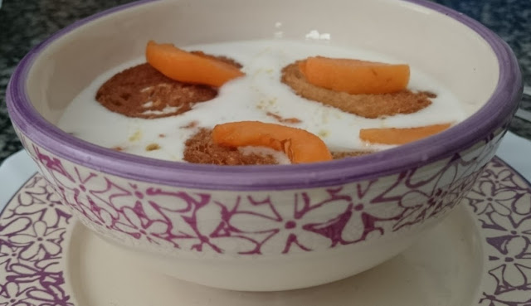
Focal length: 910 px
(1) Can you tell how far the white creamy soup is from the camera (cm)? Round it.
Solution: 29 centimeters
(2) How far is the surface at x=388, y=222 from where the picture was taken (cm)? Round it.
Solution: 22 centimeters
(3) depth of the browned bread crust located at x=356, y=99
Measure in cm. Round it.
Solution: 28 centimeters
(4) Roughly how far is the white creamy soup located at x=250, y=103 from the browned bread crust located at x=356, y=99 in the actual scene (cm)? Round it.
Solution: 3 centimeters
(5) The surface at x=290, y=230 and the surface at x=175, y=104: which of them is farther from the lens?
Solution: the surface at x=175, y=104
(6) the depth at the surface at x=308, y=234 (cm)? Round it.
Solution: 22 centimeters
(7) What distance is there between the surface at x=388, y=222 and the surface at x=308, y=234 (cm)? Round it.
Solution: 2 centimeters
